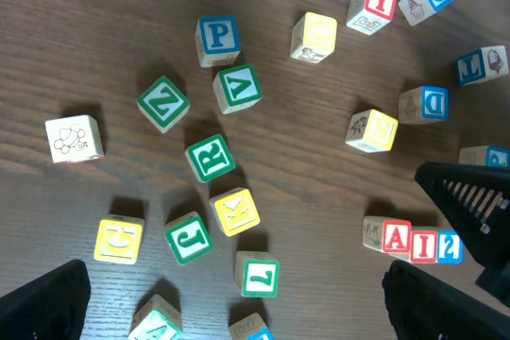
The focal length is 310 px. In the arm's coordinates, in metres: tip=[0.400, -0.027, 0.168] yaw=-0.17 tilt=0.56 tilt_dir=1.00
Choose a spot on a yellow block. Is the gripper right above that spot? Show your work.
Yellow block: pixel (120, 230)
Where the gripper would land: (188, 223)
Gap right in the image ≈ -0.049 m
Gap up in the image ≈ -0.005 m
Image right, in the arm's axes = (cos(yaw), sin(yaw)) = (cos(-0.17), sin(-0.17)) = (0.986, -0.169)
Image up, in the arm's axes = (-sin(yaw), cos(yaw)) = (0.169, 0.986)
Move = gap right · image right + gap up · image up = -0.049 · (0.986, -0.169) + (-0.005) · (0.169, 0.986) = (-0.049, 0.003) m
New position = tip + move = (0.400, -0.027) + (-0.049, 0.003) = (0.351, -0.024) m
Length of the move = √((-0.049)² + 0.003²) = 0.049 m
Lined up (within 0.02 m)? 0.049 ≥ 0.02, so no
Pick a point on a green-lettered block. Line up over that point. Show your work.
Green-lettered block: pixel (208, 154)
Where the gripper would land: (188, 223)
Gap right in the image ≈ 0.014 m
Gap up in the image ≈ 0.053 m
Image right, in the arm's axes = (cos(yaw), sin(yaw)) = (cos(-0.17), sin(-0.17)) = (0.986, -0.169)
Image up, in the arm's axes = (-sin(yaw), cos(yaw)) = (0.169, 0.986)
Move = gap right · image right + gap up · image up = 0.014 · (0.986, -0.169) + 0.053 · (0.169, 0.986) = (0.023, 0.050) m
New position = tip + move = (0.400, -0.027) + (0.023, 0.050) = (0.423, 0.023) m
Length of the move = √(0.023² + 0.050²) = 0.055 m
Lined up before the move (within 0.02 m)? 0.055 ≥ 0.02, so no
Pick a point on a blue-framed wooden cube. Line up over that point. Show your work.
Blue-framed wooden cube: pixel (216, 36)
Where the gripper would land: (188, 223)
Gap right in the image ≈ 0.019 m
Gap up in the image ≈ 0.147 m
Image right, in the arm's axes = (cos(yaw), sin(yaw)) = (cos(-0.17), sin(-0.17)) = (0.986, -0.169)
Image up, in the arm's axes = (-sin(yaw), cos(yaw)) = (0.169, 0.986)
Move = gap right · image right + gap up · image up = 0.019 · (0.986, -0.169) + 0.147 · (0.169, 0.986) = (0.044, 0.142) m
New position = tip + move = (0.400, -0.027) + (0.044, 0.142) = (0.444, 0.115) m
Length of the move = √(0.044² + 0.142²) = 0.149 m
Lined up before the move (within 0.02 m)? 0.149 ≥ 0.02, so no
